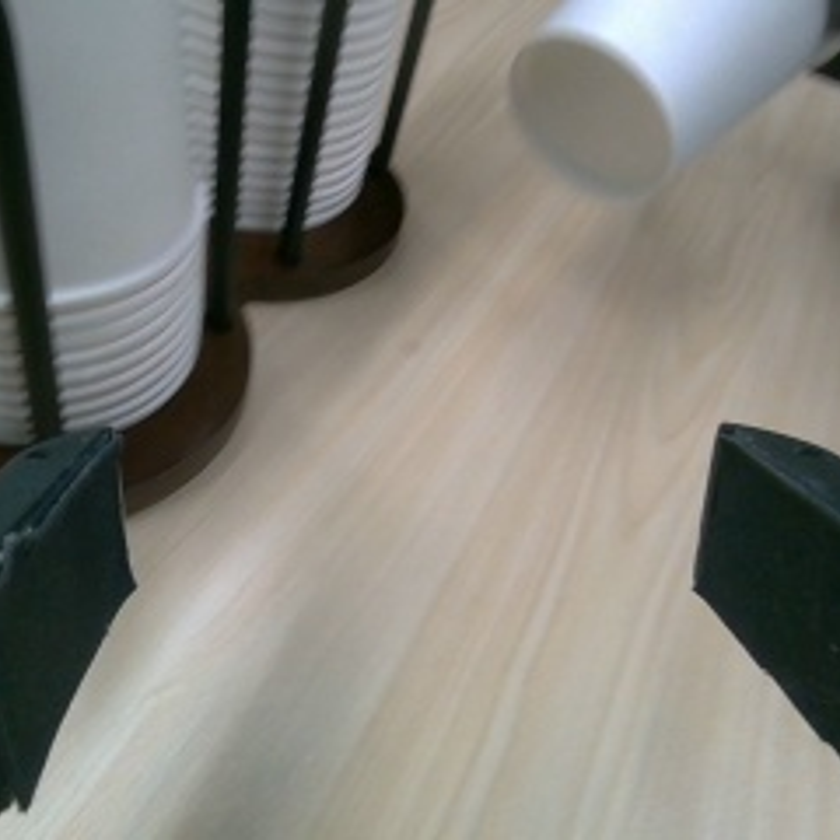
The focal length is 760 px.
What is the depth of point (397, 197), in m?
0.270
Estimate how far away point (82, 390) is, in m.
0.162
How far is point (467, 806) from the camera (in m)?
0.151
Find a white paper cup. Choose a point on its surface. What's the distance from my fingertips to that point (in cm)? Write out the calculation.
Where the fingertips would meet: pixel (405, 470), depth ≈ 11.4 cm
White paper cup: pixel (642, 75), depth ≈ 19.0 cm
Ahead = object depth - fingertip depth = 19.0 - 11.4 = 7.6 cm
Right of the fingertips ≈ 6.6 cm
Down from the fingertips ≈ -9.4 cm
Distance = sqrt(ahead^2 + right^2 + down^2) = sqrt(7.6^2 + 6.6^2 + (-9.4)^2) = 13.8 cm
